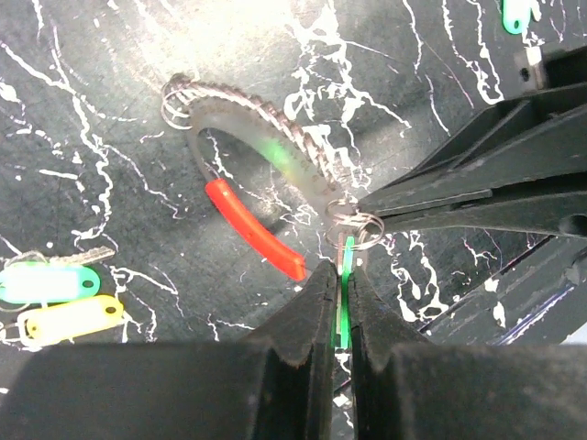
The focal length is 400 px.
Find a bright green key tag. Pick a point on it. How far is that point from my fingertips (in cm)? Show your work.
Where the fingertips would meet: at (341, 271), depth ~ 14.9 cm
Bright green key tag: at (35, 281), depth ~ 21.8 cm
Ahead = object depth - fingertip depth = 21.8 - 14.9 = 6.9 cm
Right of the fingertips ~ -17.2 cm
Down from the fingertips ~ 1.5 cm
Straight-line distance = sqrt(ahead**2 + right**2 + down**2) = sqrt(6.9**2 + (-17.2)**2 + 1.5**2) = 18.6 cm
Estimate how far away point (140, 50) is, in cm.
21.3
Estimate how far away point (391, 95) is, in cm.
27.2
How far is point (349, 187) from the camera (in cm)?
27.8
